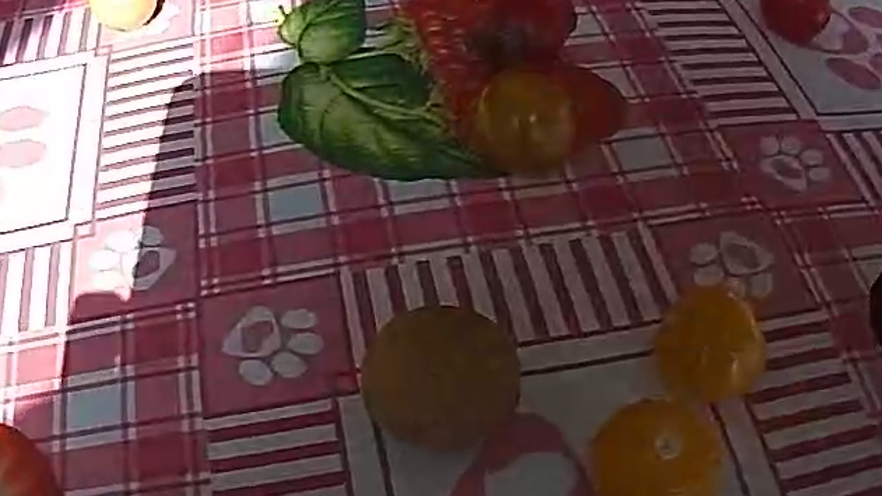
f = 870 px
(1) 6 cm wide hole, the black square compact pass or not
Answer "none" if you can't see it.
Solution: none
